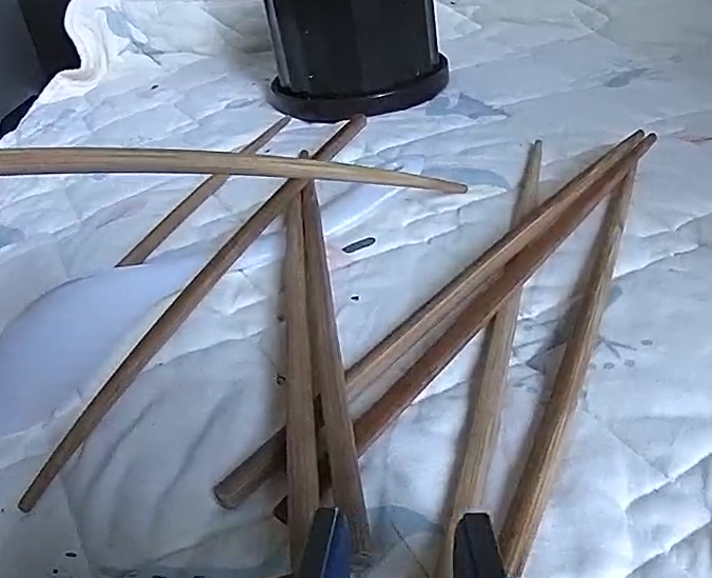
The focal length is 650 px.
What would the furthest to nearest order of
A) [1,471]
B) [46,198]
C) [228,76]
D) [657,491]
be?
[228,76], [46,198], [1,471], [657,491]

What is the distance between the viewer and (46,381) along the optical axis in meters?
0.216

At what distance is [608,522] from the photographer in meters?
0.138

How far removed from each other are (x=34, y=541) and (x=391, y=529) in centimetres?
10.5

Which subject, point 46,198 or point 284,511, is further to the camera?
point 46,198

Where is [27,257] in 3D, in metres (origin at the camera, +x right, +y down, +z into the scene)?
(-0.167, -0.019, 0.300)

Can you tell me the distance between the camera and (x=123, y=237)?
0.966 feet

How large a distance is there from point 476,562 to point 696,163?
247mm

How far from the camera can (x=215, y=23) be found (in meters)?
0.531

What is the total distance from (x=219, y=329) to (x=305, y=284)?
0.035 metres

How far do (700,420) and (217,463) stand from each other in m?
0.134

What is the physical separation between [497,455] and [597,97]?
0.267 m

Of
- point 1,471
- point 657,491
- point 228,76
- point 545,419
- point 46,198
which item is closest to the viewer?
point 657,491

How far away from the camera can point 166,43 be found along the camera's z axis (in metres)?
0.548

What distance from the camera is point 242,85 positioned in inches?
17.70

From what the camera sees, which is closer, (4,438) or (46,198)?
(4,438)

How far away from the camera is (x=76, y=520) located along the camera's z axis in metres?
0.165

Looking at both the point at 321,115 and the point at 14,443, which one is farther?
the point at 321,115

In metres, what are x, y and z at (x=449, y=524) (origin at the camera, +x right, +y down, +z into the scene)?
(0.022, 0.056, 0.145)

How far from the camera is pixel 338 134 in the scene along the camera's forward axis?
338mm

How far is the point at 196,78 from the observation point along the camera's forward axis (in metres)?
0.492

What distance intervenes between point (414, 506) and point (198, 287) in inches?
4.80

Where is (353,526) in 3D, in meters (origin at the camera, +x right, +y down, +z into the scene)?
(-0.001, 0.054, 0.140)
